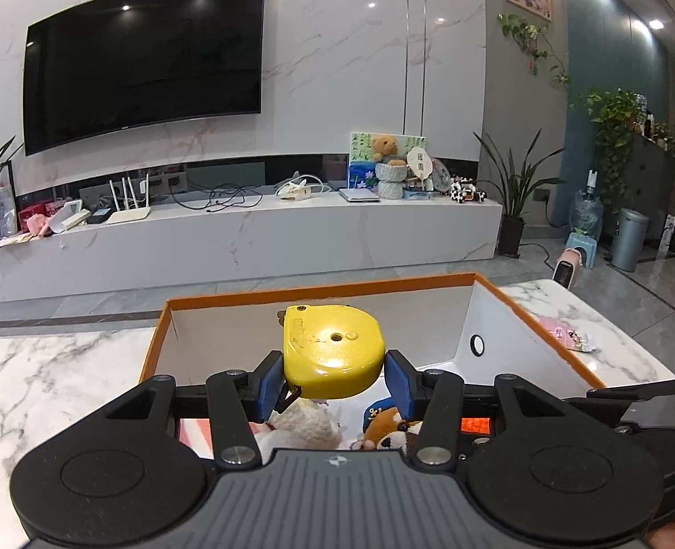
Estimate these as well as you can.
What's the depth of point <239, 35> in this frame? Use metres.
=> around 1.07 m
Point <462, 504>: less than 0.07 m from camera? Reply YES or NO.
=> YES
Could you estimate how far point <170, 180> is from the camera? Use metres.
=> around 1.34 m
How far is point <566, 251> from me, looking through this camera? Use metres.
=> around 1.23 m
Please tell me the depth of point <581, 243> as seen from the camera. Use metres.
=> around 1.68 m
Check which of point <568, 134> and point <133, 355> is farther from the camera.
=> point <568, 134>
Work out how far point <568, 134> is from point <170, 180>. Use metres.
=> around 2.43 m
